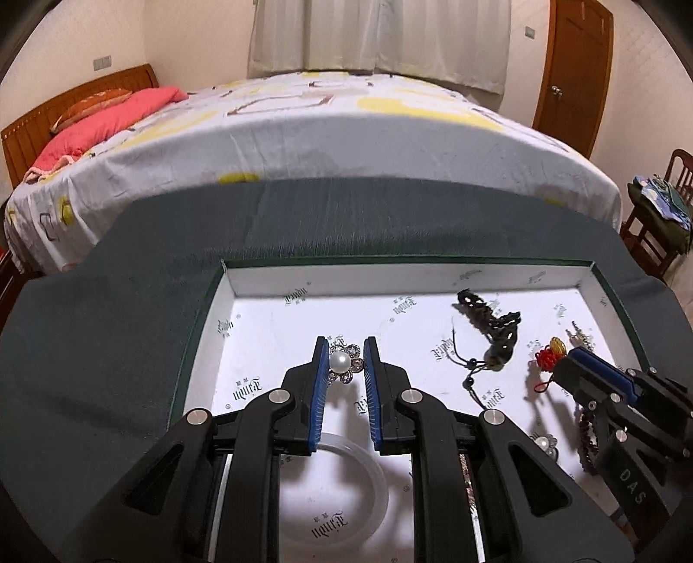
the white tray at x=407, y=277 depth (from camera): 18.2 centimeters
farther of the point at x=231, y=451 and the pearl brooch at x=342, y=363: the pearl brooch at x=342, y=363
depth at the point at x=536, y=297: 19.1 centimeters
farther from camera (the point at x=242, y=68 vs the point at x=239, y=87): the point at x=242, y=68
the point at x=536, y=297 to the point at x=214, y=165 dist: 46.9 centimeters
